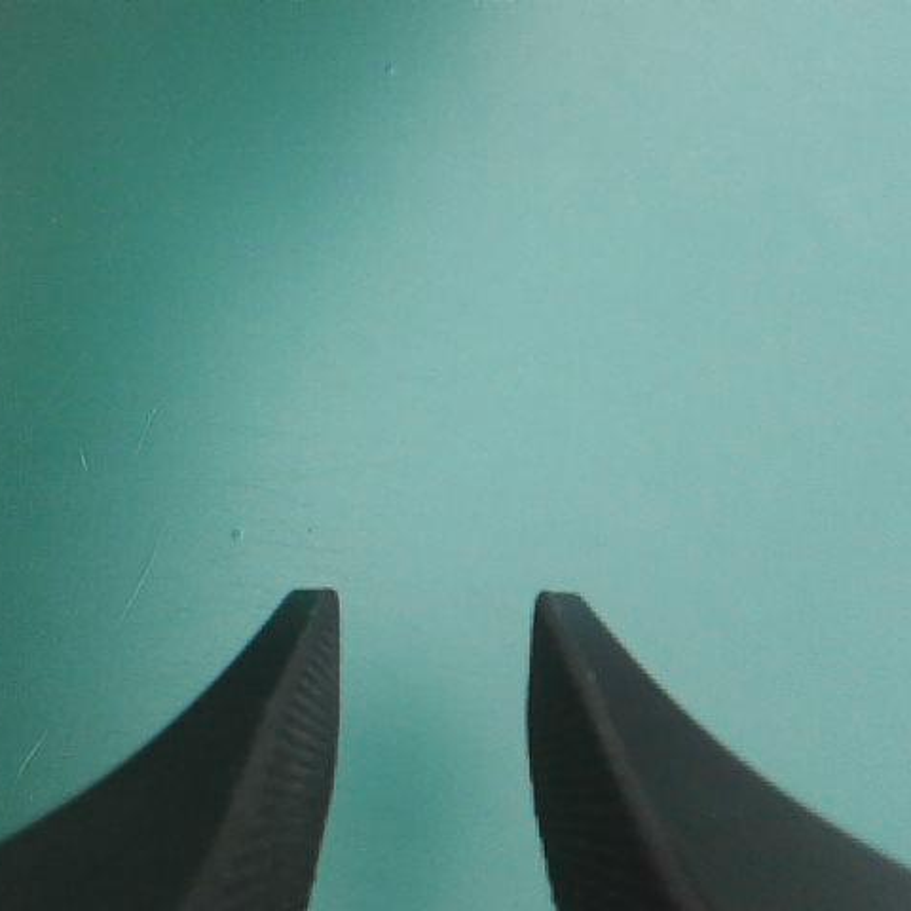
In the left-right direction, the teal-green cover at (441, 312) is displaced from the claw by 0.2 in to the right.
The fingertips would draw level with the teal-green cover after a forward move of 12.6 in.
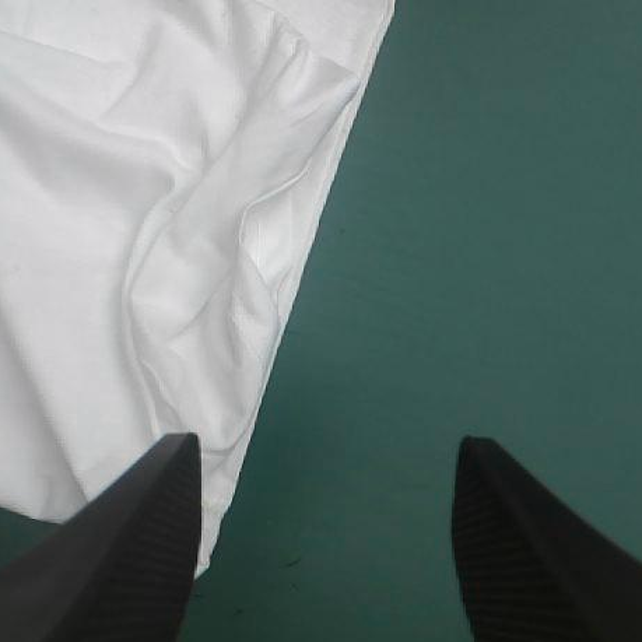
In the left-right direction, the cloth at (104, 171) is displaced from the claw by 4.0 in to the left.
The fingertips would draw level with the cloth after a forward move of 8.5 in.
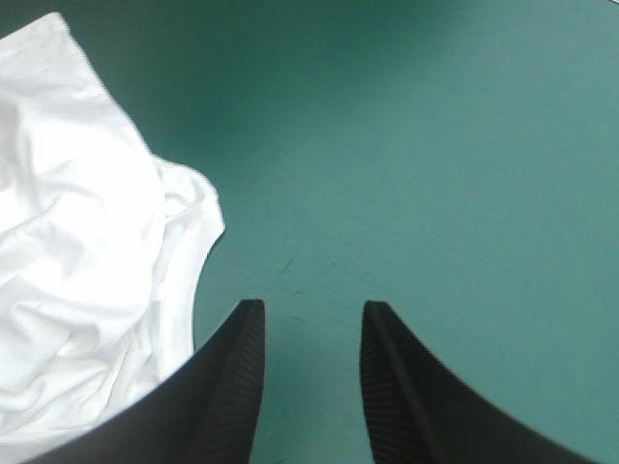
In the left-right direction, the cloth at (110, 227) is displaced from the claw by 5.8 in to the left.
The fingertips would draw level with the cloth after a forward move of 8.8 in.
